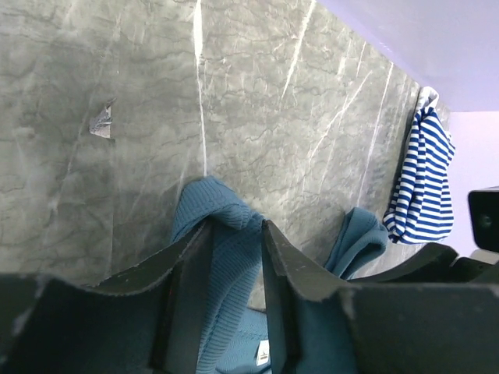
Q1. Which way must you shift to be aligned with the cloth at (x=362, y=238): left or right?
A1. right

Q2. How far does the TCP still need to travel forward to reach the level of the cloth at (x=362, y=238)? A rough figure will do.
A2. about 2 inches

